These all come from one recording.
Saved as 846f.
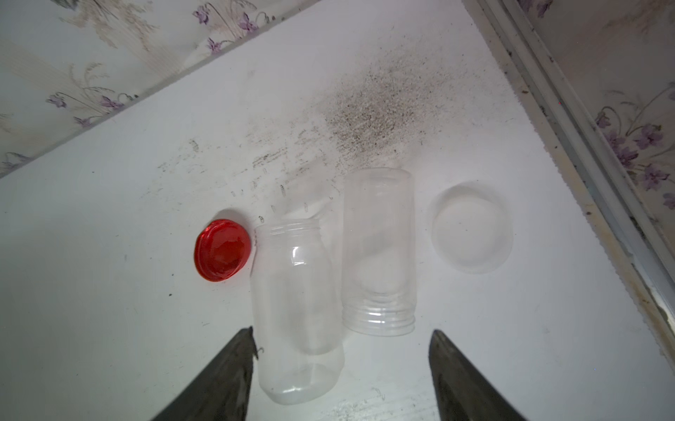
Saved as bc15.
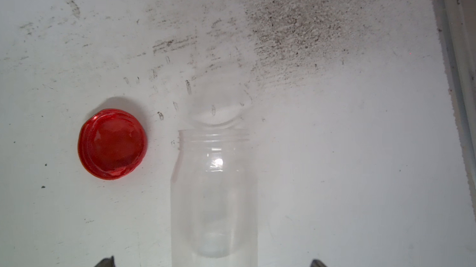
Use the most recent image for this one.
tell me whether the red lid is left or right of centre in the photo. Left.
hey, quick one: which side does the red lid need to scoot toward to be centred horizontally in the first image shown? Right.
